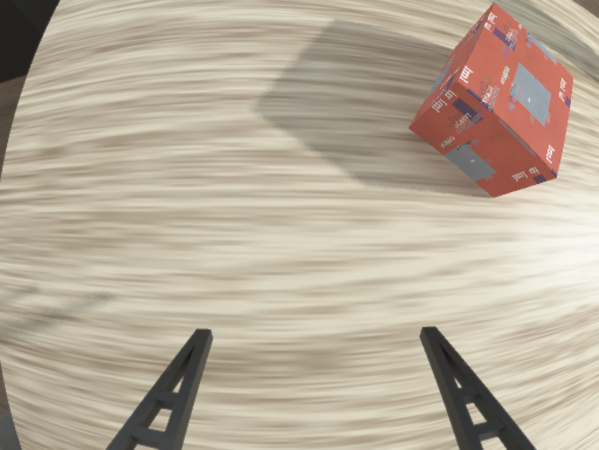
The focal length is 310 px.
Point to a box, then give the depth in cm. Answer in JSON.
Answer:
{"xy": [498, 107], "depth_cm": 13.9}

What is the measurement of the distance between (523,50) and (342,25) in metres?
0.138

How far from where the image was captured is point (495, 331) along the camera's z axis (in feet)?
0.634

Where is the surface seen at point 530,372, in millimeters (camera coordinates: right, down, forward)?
(196, 124, 192)

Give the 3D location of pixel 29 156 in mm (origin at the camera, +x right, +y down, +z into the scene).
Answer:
(-212, -54, 177)

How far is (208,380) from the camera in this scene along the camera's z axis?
173 mm

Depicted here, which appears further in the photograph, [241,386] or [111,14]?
[111,14]

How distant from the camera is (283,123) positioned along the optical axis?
196 millimetres

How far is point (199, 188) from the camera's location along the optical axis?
186 millimetres

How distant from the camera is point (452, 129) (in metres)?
0.173

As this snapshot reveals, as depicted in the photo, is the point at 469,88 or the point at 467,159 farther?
the point at 467,159

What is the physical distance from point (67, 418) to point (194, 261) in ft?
0.555

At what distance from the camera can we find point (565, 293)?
0.203 m

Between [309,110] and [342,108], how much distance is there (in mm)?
23

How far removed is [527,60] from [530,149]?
7.0cm

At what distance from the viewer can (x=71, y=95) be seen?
185 mm

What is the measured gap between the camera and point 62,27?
0.191 metres
